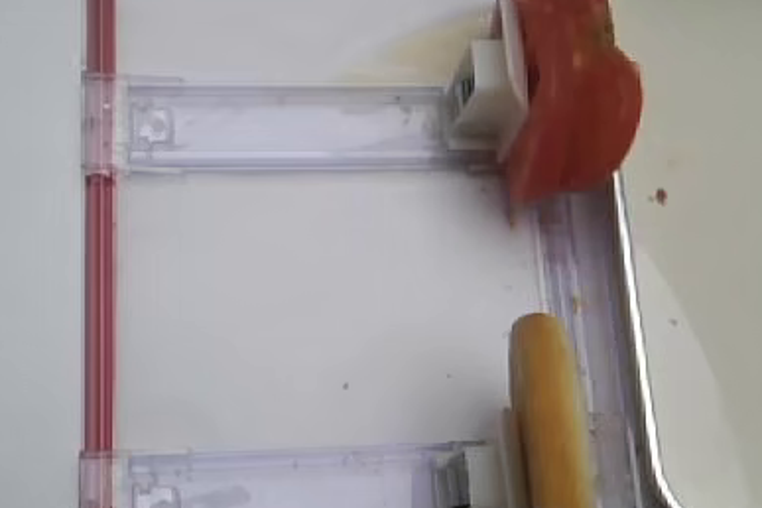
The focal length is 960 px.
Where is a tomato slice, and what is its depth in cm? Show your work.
Location: (571, 144)
Endpoints: (529, 71), (637, 70)
Apparent span = sqrt((637 - 529)^2 + (71 - 70)^2) = 108 px
True span: about 3.4 cm
Depth = focal length * true span / apparent span = 960 * 3.4 / 108 = 30.2 cm
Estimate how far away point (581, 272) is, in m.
0.36
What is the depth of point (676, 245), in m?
0.36
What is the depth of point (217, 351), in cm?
34.0
